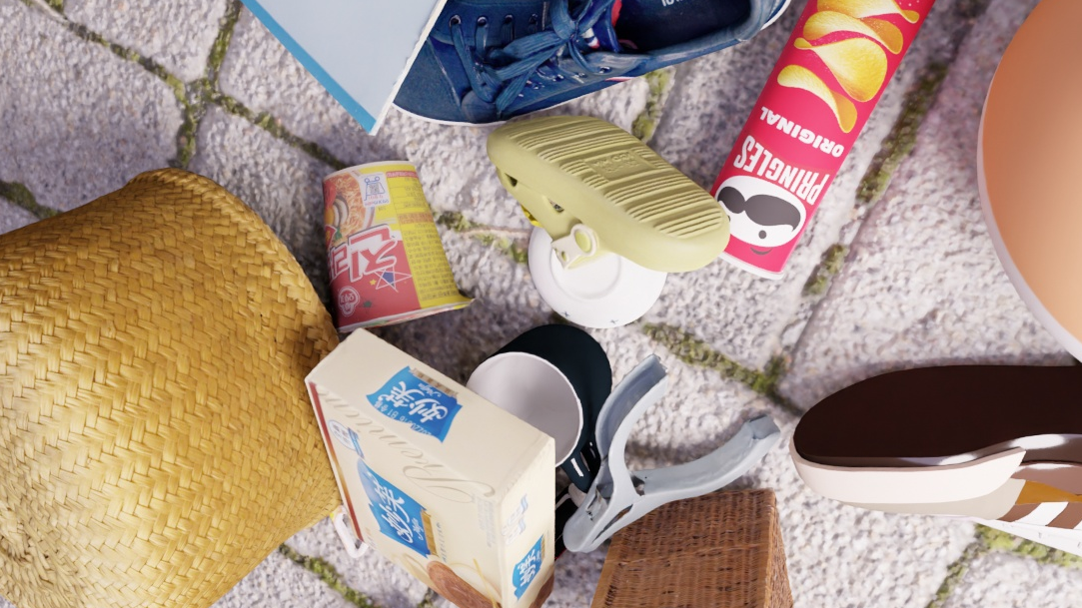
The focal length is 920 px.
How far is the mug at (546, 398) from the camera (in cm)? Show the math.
Edges: (480, 363), (597, 473)
Physical size across the view ≈ 11.3 cm
Size in pixels = √((597 - 480)² + (473 - 363)²) = 161 px
Distance = focal length · physical size / size in pixels = 920 · 11.3 / 161 = 64.6 cm
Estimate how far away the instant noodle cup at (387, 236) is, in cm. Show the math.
Edges: (371, 162), (404, 322)
Physical size across the view ≈ 11.7 cm
Size in pixels = √((404 - 371)² + (322 - 162)²) = 163 px
Distance = focal length · physical size / size in pixels = 920 · 11.7 / 163 = 66.0 cm
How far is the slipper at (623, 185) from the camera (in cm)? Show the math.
Edges: (502, 125), (693, 271)
Physical size across the view ≈ 15.6 cm
Size in pixels = √((693 - 502)² + (271 - 125)²) = 240 px
Distance = focal length · physical size / size in pixels = 920 · 15.6 / 240 = 59.8 cm
